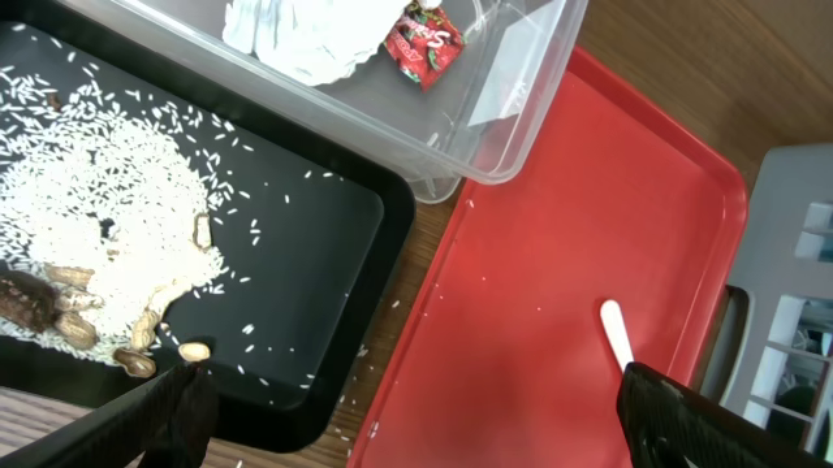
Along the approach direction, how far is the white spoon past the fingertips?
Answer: 9.3 inches
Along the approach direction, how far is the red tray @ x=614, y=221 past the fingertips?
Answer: 11.0 inches
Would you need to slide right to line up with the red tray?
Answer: yes
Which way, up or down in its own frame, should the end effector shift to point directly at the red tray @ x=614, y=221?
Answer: down
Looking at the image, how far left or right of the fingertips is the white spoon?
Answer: 6.8 inches to the right
